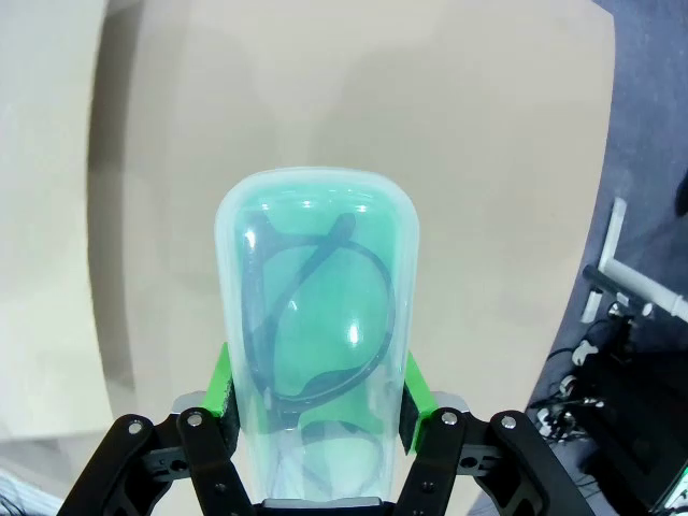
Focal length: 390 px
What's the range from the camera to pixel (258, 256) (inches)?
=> 4.3
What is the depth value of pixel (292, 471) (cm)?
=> 12.8
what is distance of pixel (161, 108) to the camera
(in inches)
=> 8.5
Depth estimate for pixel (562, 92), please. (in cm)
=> 23.4
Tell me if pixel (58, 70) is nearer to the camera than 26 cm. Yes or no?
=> yes
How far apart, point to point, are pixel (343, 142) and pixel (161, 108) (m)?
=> 0.120
